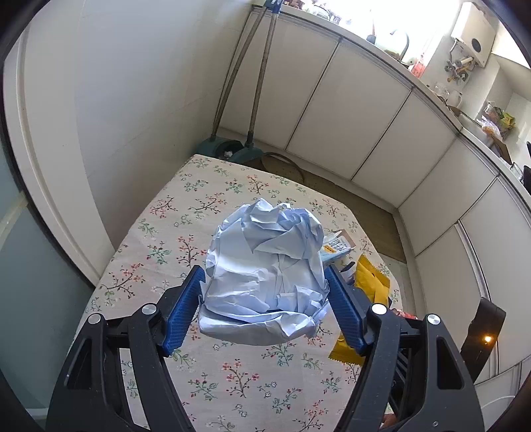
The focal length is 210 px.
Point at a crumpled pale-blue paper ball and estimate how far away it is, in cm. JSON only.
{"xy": [265, 266], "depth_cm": 10.5}
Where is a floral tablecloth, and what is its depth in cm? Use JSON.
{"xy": [185, 213], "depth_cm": 35.7}
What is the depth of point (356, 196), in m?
1.139
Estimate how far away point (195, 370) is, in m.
0.204
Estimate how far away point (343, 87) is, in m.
0.721
